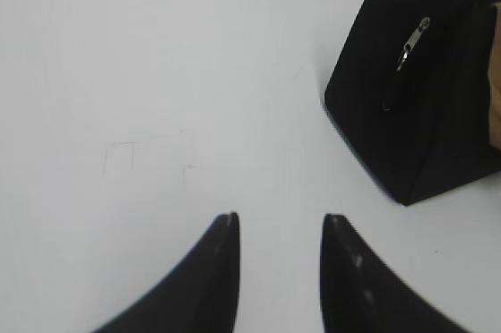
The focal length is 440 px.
[request] fingers to the zipper at pixel (413, 43) how far
I need it in cm. A rough figure will do. Spell it out.
[reply] twenty-seven centimetres
[request] How far am I from the bag at pixel (434, 114), measured at the fingertips (cm)? A rough figure will do. Spell it out.
[reply] twenty-seven centimetres
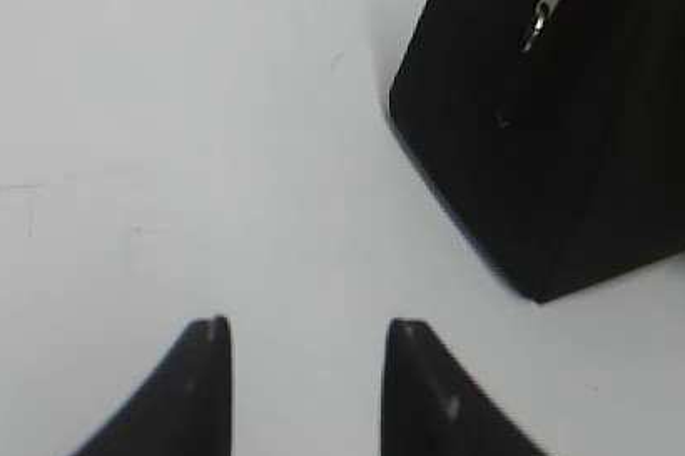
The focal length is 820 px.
[request] fingers to the black bag at pixel (590, 102) how far
I need it in cm. A rough figure will do. Spell it out.
[reply] twenty-seven centimetres
[request] How far am I from the zipper at pixel (552, 0), measured at the fingertips (cm)? A rough figure will do. Spell it out.
[reply] twenty-seven centimetres
